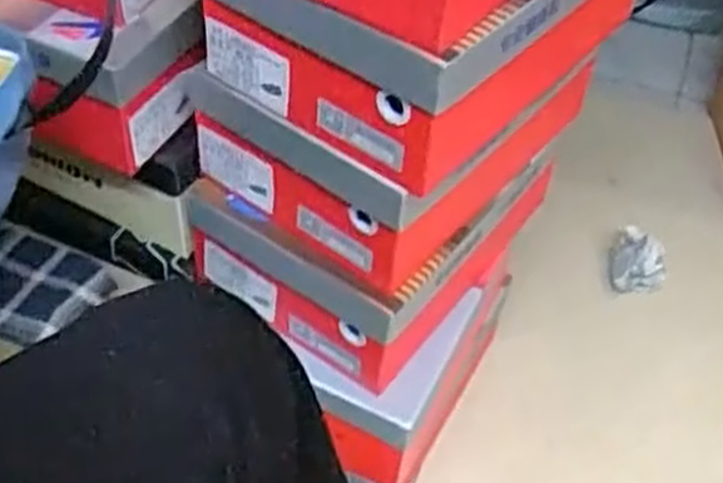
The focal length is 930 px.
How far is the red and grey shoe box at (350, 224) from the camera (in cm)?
76.6
